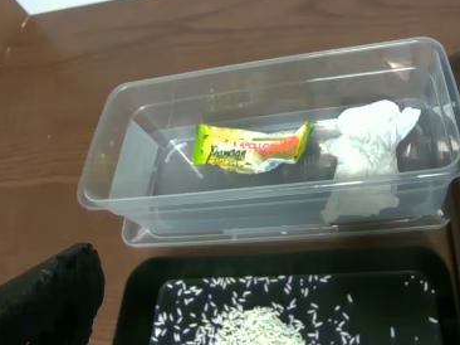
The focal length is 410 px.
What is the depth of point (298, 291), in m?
0.354
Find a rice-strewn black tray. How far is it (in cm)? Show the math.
Location: (392, 280)
Endpoints: (123, 296), (453, 296)
Size in the image = 453 − 123 = 330 px
Physical size ≈ 28.2 cm
Distance from the camera = focal length × physical size ÷ size in the image = 410 × 28.2 ÷ 330 = 35.0 cm
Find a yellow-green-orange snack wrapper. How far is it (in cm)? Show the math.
Location: (246, 151)
Endpoints: (193, 150), (304, 147)
Size in the image = √((304 − 193)² + (150 − 147)²) = 111 px
Physical size ≈ 12.1 cm
Distance from the camera = focal length × physical size ÷ size in the image = 410 × 12.1 ÷ 111 = 44.7 cm
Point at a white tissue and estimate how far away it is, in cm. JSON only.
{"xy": [372, 125], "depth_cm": 39.4}
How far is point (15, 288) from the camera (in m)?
0.070
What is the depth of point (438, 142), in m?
0.338
